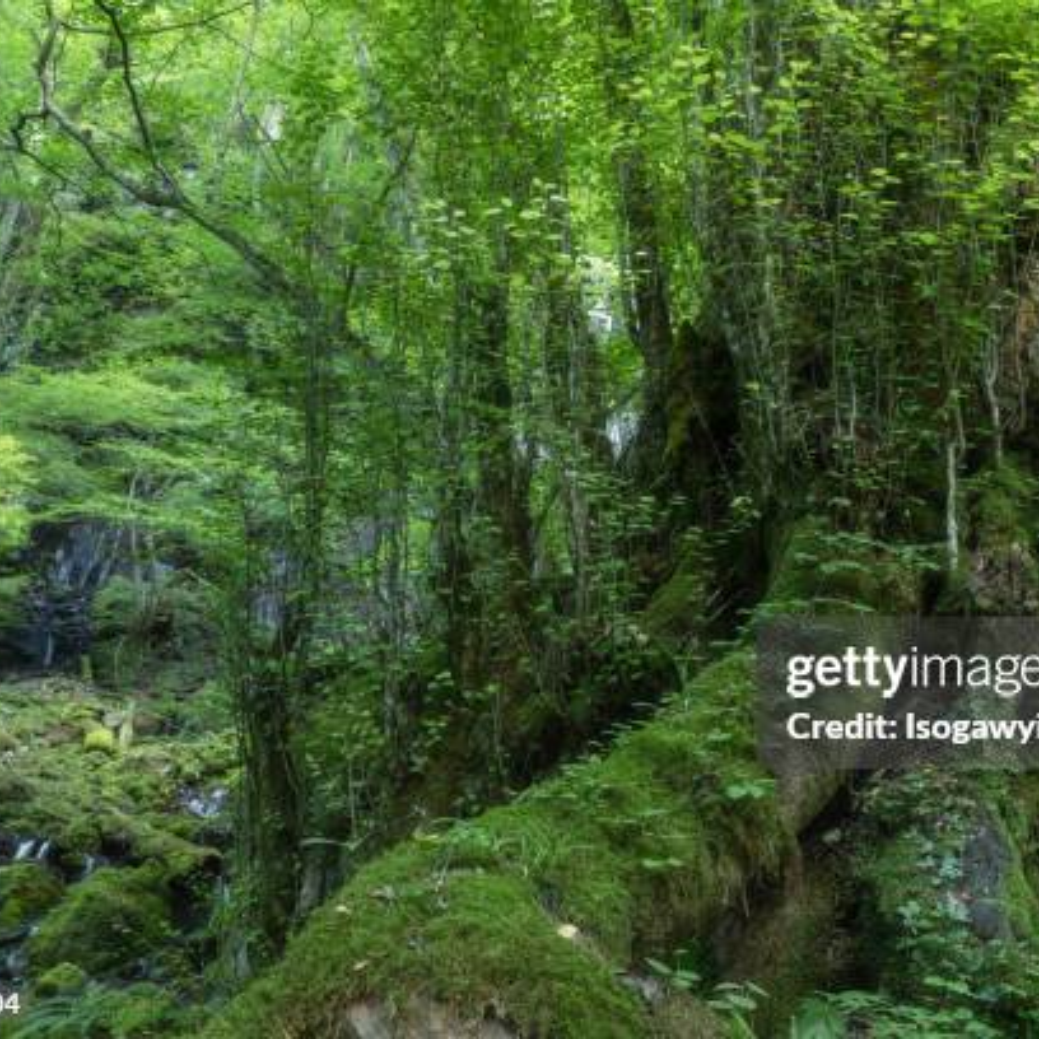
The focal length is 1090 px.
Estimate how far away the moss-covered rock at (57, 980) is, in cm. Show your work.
Edges: (34, 986), (87, 980)
Real size ≈ 38.0 cm
Size in pixels = √((87 - 34)² + (986 - 980)²) = 53 px
Depth = focal length · real size / size in pixels = 1090 · 38.0 / 53 = 781.5 cm
